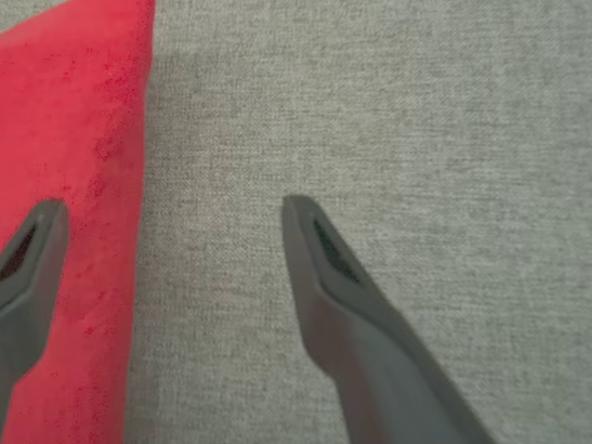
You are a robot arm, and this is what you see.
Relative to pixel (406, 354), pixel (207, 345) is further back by 0.067 m.
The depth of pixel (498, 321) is 0.146 m.
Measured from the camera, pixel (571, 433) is 0.142 m away.
